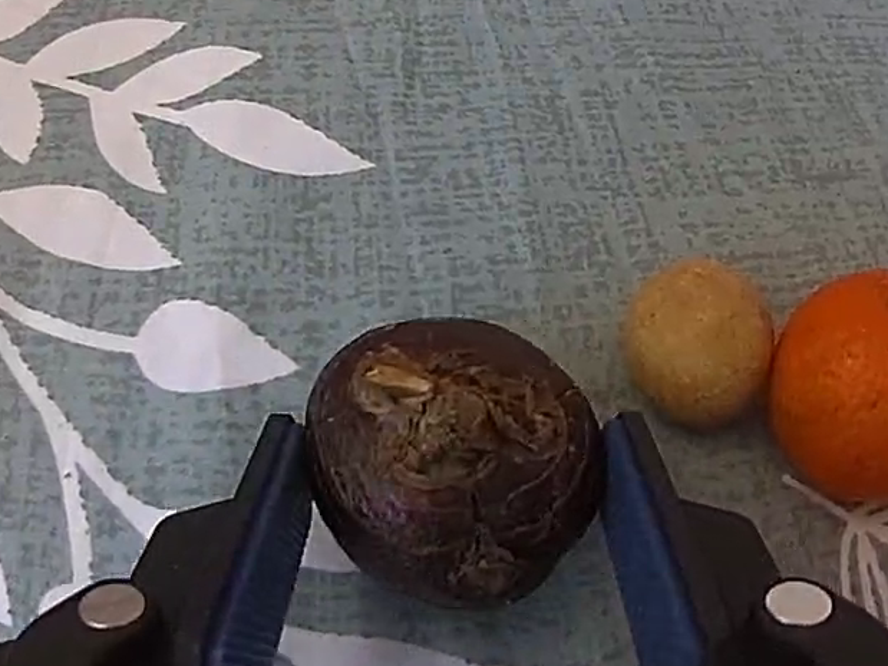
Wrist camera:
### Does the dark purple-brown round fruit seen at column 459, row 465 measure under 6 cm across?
Yep

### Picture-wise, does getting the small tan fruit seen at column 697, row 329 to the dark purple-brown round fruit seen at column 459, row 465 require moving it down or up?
Down

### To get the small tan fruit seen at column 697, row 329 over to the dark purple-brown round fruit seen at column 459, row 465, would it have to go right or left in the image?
Left

